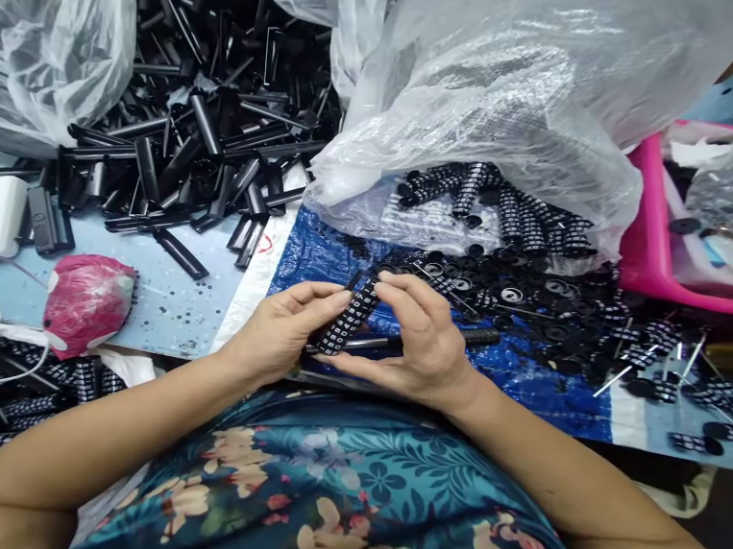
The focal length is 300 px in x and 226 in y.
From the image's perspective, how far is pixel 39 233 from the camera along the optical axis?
0.993ft

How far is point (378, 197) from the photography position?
41.7 centimetres

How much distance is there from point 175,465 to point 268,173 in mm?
428

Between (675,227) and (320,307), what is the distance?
1.298ft

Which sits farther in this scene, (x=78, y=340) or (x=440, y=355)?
(x=78, y=340)

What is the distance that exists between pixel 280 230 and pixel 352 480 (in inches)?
12.83

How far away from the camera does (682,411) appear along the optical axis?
16.24 inches

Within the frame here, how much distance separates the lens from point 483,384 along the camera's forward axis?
28.1cm

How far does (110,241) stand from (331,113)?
376 mm

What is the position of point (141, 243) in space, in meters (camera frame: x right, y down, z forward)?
(-0.290, -0.053, 0.341)

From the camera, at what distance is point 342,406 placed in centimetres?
32.1

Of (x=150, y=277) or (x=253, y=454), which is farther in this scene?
(x=150, y=277)

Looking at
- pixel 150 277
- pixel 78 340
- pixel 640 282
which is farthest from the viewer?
pixel 640 282

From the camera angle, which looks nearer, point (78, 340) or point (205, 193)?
point (78, 340)

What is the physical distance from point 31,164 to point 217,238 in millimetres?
316

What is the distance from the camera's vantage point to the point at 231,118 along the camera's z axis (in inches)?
14.89

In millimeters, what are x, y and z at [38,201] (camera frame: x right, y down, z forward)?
(-425, -127, 318)

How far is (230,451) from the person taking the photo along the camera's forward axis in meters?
0.23

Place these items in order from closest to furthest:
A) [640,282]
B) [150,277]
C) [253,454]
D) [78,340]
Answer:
1. [253,454]
2. [78,340]
3. [150,277]
4. [640,282]

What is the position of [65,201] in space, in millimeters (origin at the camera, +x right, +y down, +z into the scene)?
(-381, -124, 317)

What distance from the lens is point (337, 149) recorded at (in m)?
0.20

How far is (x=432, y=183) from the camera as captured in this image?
42.1 centimetres

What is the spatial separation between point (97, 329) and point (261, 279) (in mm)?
186
